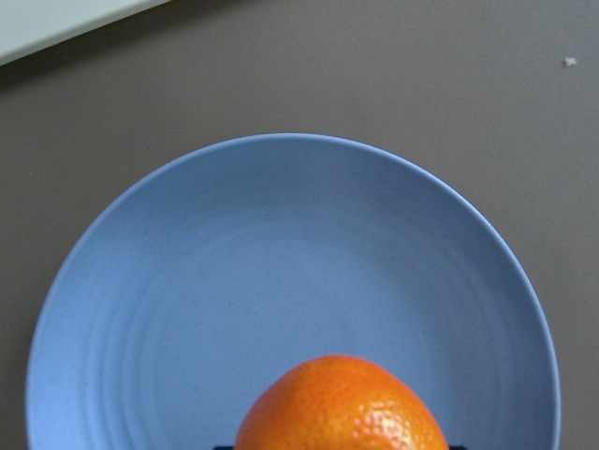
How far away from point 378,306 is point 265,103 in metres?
0.118

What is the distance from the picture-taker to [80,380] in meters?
0.202

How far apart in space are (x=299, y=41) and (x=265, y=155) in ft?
0.230

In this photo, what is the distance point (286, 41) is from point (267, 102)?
3.4 centimetres

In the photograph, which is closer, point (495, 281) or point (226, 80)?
point (495, 281)

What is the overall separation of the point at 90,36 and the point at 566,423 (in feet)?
1.021

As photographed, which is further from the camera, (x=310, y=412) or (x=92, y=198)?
(x=92, y=198)

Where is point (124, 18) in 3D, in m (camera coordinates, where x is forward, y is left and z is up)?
(0.229, 0.093, 0.109)

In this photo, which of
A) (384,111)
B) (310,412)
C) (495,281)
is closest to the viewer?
(310,412)

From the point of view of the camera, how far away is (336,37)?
0.226 m

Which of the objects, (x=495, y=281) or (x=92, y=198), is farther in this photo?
(x=92, y=198)

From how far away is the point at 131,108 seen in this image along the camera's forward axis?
227 millimetres

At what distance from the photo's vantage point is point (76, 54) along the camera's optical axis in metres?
0.229

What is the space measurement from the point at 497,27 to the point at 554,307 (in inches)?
5.73

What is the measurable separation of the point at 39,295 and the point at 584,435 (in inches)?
10.99

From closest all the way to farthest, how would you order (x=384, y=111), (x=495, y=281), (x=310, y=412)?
(x=310, y=412) < (x=495, y=281) < (x=384, y=111)

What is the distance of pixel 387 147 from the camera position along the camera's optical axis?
0.725ft

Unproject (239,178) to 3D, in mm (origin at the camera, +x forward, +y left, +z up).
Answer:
(206, 29, 21)

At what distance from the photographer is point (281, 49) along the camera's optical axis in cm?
22.7

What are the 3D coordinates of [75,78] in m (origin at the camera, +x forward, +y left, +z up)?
(0.228, 0.119, 0.077)

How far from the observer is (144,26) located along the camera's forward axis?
0.229m

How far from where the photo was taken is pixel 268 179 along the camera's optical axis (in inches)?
8.18

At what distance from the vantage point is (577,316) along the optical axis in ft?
0.696
